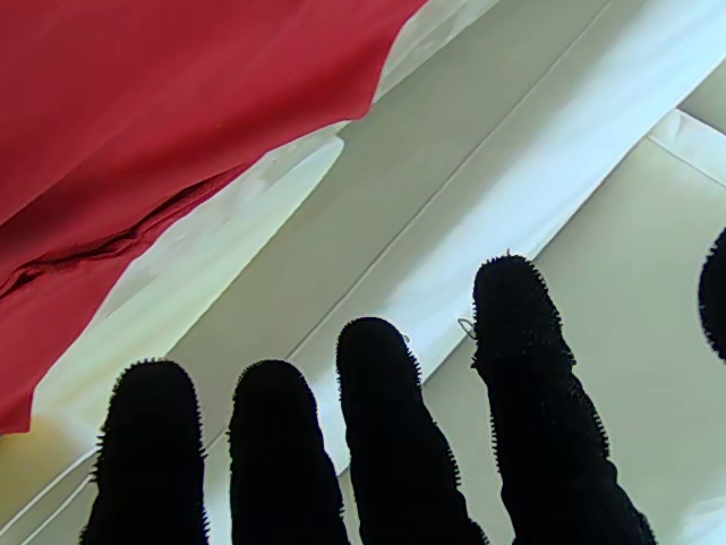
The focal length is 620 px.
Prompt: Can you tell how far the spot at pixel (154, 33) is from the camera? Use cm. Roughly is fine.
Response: 22 cm

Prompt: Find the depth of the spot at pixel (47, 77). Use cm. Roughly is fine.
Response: 20 cm

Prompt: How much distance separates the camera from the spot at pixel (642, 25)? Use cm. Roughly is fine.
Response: 43 cm

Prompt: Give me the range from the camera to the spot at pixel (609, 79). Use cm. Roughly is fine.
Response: 43 cm

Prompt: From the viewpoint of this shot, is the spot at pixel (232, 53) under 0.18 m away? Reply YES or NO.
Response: NO

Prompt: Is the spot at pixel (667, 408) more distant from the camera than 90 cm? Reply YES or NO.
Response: NO

